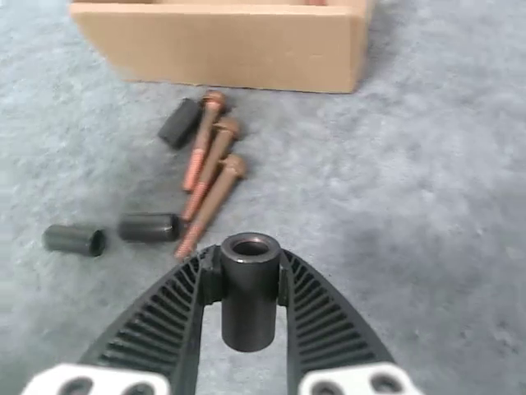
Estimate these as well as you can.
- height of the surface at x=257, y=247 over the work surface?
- ~91 millimetres
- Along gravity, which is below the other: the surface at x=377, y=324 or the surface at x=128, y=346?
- the surface at x=377, y=324
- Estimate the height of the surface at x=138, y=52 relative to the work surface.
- ~33 millimetres
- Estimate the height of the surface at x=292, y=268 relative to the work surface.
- ~96 millimetres
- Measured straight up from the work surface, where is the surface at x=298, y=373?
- ~128 millimetres
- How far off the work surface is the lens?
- ~216 millimetres
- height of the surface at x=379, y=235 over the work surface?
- ~0 millimetres
